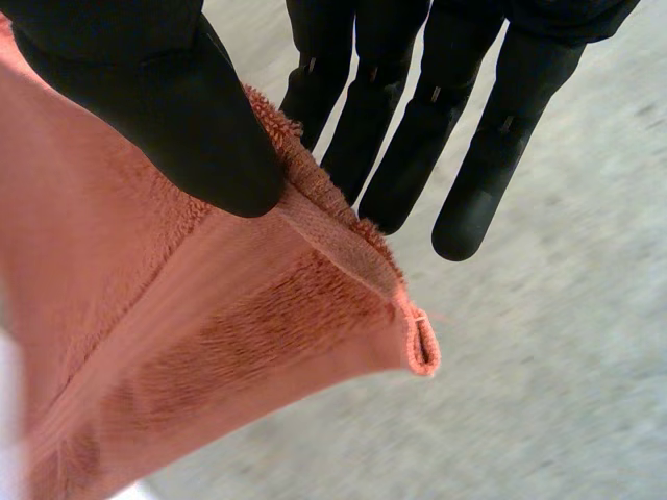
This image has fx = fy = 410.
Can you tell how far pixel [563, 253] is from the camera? The depth is 20.2 inches.
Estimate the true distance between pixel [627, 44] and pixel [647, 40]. Looks like 0.9 inches.
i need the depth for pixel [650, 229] 19.8 inches, roughly.
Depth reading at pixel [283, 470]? Its depth is about 21.6 inches.
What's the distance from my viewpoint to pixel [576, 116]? Pixel [576, 116] sits about 19.6 inches away.
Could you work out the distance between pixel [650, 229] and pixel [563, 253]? It comes to 4.2 inches.
